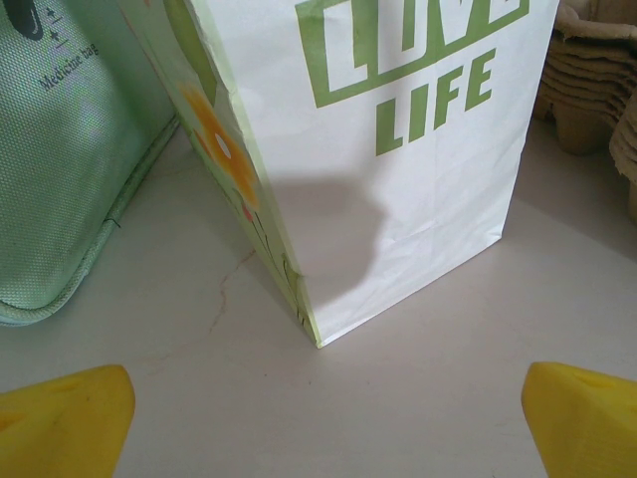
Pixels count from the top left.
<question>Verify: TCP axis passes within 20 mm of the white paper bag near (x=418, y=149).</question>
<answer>no</answer>
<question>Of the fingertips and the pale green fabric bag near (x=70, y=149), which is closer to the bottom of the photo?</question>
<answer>the fingertips</answer>
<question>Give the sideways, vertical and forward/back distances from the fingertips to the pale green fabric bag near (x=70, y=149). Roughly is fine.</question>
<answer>left by 141 mm / up by 23 mm / forward by 146 mm</answer>
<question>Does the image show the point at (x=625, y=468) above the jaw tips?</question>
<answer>no</answer>
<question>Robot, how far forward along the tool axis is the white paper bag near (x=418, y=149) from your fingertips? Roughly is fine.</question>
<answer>around 52 mm</answer>
